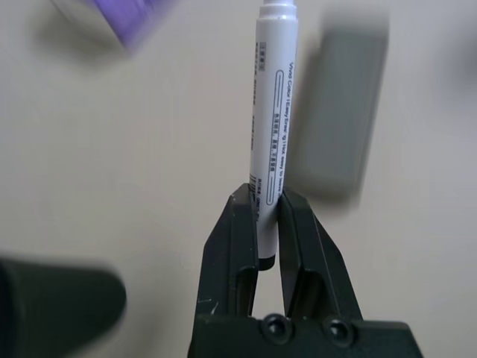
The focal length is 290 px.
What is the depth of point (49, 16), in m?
0.36
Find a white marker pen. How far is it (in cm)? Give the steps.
Position in the image: (273, 119)
Edge pixels: (252, 132), (287, 134)
Apparent span = √((287 - 252)² + (134 - 132)²) = 35 px
Physical span ≈ 1.3 cm
Distance from the camera = focal length · physical span / apparent span = 290 · 1.3 / 35 = 10.8 cm
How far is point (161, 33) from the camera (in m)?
0.33
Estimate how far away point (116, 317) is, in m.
0.25
